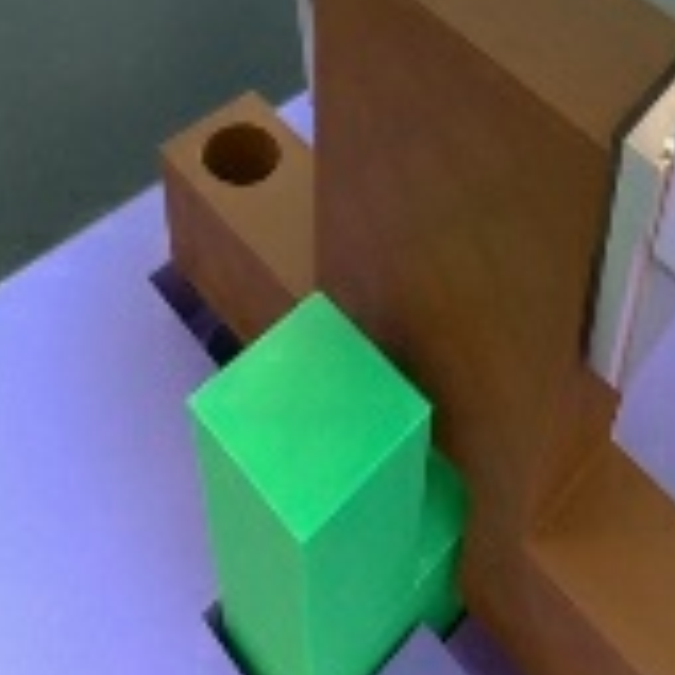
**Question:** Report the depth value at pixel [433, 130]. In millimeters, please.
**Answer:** Depth: 130 millimeters.

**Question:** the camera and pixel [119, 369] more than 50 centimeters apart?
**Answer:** no

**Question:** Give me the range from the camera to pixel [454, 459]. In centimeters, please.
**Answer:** Estimated at 16.0 centimeters.

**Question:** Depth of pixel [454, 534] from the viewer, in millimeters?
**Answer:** It's roughly 173 millimeters from the lens.

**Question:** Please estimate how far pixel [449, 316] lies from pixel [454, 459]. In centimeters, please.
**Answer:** It's about 2.6 centimeters.

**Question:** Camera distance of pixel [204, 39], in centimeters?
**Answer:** It's roughly 34.4 centimeters from the lens.

